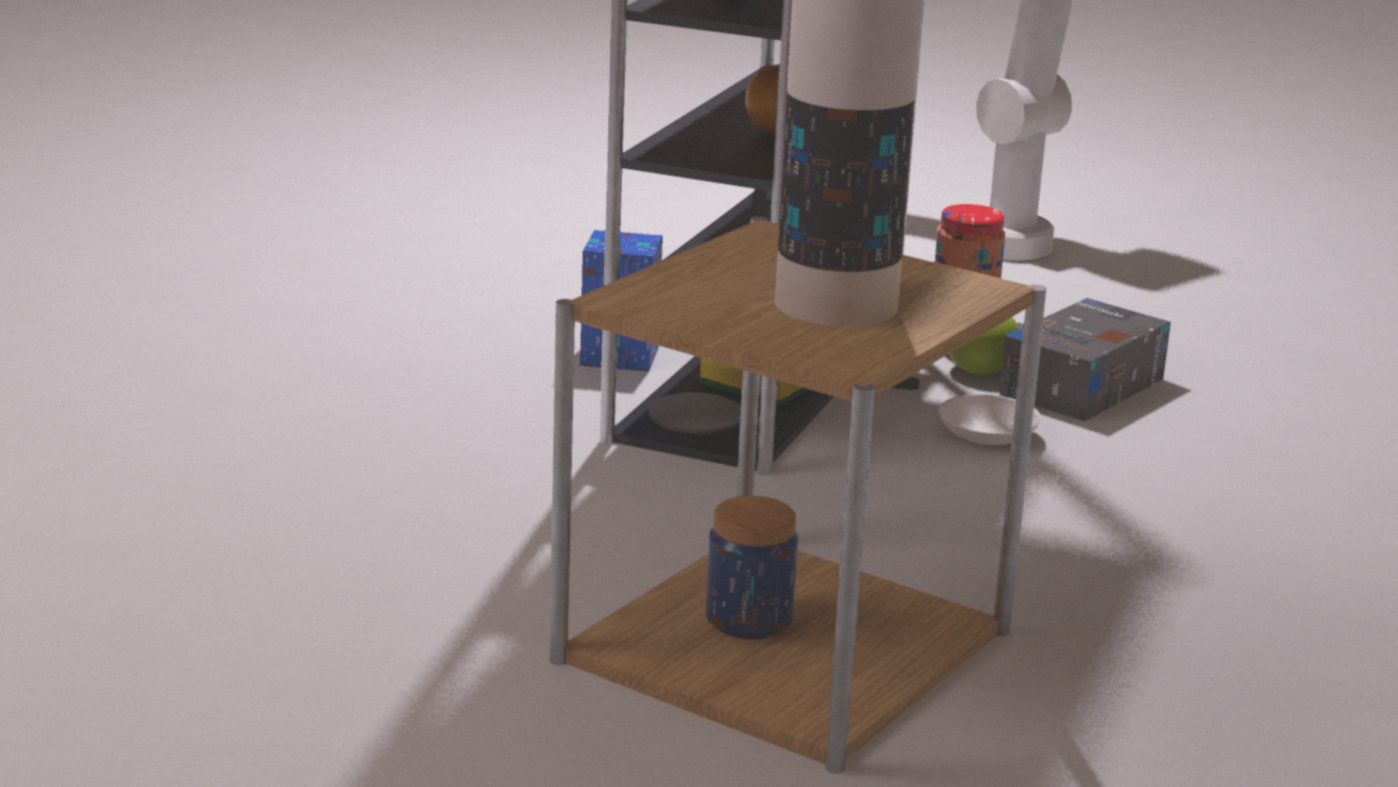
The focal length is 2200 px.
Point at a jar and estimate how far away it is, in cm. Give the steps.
Location: (752, 567)
Edges: (747, 638), (756, 495)
Span in the image = √((756 − 747)² + (638 − 495)²) = 143 px
True span ≈ 11.0 cm
Distance from the camera = focal length × true span ÷ span in the image = 2200 × 11.0 ÷ 143 = 169.2 cm
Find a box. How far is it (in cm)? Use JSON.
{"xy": [1090, 358], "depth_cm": 212.7}
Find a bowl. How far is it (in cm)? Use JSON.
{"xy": [983, 417], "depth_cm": 212.9}
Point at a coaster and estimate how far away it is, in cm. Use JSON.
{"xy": [696, 412], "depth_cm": 209.0}
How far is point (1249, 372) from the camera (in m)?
2.29
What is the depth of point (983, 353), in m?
2.21
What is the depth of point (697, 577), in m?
1.77
